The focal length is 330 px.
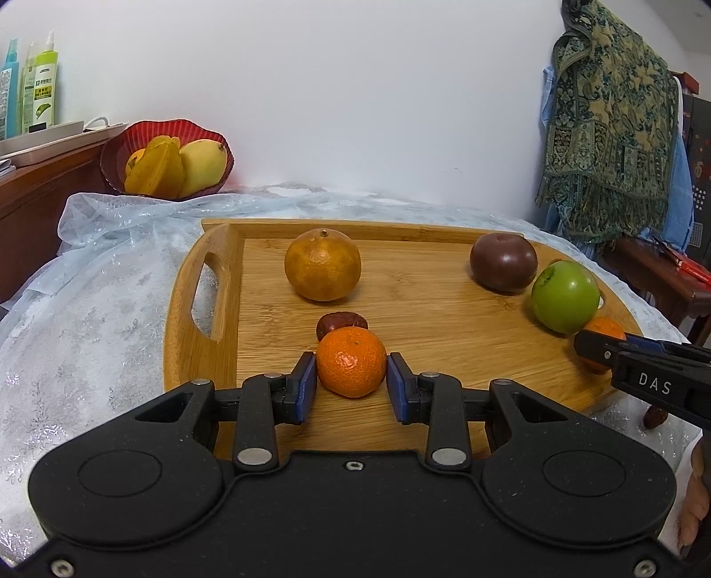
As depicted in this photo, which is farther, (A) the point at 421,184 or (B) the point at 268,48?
(A) the point at 421,184

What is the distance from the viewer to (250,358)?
0.177 metres

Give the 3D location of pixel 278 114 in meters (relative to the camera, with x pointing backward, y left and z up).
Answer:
(-0.563, 0.143, 0.314)

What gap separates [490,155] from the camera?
2.229ft

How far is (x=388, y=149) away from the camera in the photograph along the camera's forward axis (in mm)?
637

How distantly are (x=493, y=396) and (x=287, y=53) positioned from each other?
0.639 metres

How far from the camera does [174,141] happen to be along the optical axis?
34.6 cm

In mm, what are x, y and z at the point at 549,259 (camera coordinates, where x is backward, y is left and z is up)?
(-326, -220, 24)

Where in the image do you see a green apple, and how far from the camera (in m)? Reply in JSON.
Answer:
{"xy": [565, 297], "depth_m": 0.212}

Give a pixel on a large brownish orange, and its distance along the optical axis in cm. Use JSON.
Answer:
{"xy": [322, 265], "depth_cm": 21.1}

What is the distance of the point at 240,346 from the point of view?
0.605 feet

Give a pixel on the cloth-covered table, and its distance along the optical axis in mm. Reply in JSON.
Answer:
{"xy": [89, 311], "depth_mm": 194}

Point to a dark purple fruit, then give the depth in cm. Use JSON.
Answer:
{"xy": [503, 262], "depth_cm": 26.6}

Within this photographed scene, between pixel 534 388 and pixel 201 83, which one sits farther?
pixel 201 83

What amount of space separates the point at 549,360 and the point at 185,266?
0.257 meters

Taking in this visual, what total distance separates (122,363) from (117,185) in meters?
0.335

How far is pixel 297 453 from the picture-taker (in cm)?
6.2

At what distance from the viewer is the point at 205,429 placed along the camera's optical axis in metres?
0.077

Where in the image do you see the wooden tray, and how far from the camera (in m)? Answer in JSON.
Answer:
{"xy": [200, 311], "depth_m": 0.204}

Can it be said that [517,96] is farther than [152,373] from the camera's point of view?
Yes

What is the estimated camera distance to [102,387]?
144 mm

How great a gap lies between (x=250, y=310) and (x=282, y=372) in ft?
0.196

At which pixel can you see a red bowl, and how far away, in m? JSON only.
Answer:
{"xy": [194, 132], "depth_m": 0.491}
